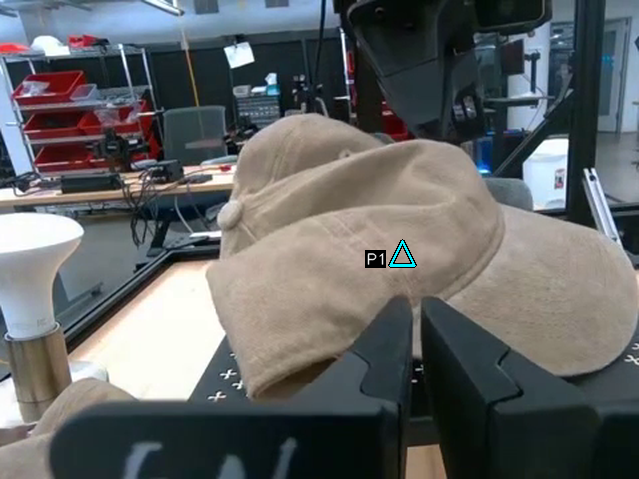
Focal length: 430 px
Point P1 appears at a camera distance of 0.15 meters.
